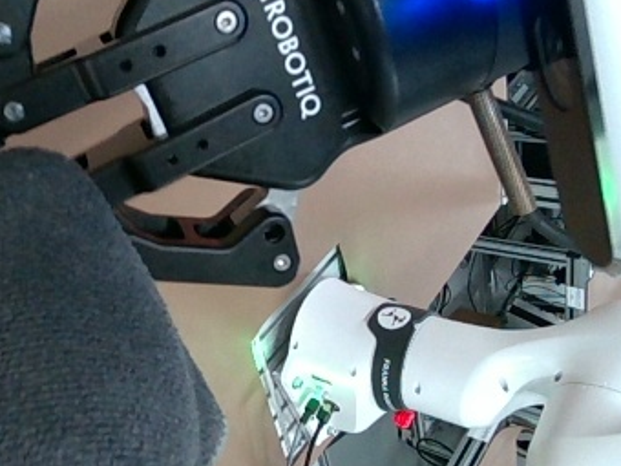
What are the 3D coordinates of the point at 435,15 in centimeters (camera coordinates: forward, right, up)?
(18.2, 3.0, 5.4)

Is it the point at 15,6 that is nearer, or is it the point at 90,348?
the point at 90,348

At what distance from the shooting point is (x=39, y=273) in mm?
137

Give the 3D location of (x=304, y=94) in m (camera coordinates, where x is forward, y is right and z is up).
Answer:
(0.196, -0.002, 0.038)

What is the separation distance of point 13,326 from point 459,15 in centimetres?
13.0

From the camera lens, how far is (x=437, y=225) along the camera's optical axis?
119.6 cm

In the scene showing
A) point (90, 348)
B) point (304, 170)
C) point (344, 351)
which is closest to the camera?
point (90, 348)

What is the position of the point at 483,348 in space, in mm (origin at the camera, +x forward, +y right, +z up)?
(770, 177, -121)

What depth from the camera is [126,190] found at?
0.632 ft

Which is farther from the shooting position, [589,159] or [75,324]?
[589,159]

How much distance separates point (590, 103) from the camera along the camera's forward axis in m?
0.163

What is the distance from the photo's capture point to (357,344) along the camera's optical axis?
821 mm

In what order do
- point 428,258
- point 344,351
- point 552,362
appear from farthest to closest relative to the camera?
point 428,258, point 344,351, point 552,362

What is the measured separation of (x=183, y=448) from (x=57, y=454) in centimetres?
2.5

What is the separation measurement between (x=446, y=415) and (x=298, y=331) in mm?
191

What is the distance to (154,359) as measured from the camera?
0.449ft

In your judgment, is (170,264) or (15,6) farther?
(170,264)

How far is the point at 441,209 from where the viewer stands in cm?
119.8

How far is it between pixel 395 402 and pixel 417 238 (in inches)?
15.16

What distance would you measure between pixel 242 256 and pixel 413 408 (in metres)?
0.630

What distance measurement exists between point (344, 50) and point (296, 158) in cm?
3.2

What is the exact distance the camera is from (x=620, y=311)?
30.42 inches

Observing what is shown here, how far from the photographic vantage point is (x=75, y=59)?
6.96 inches
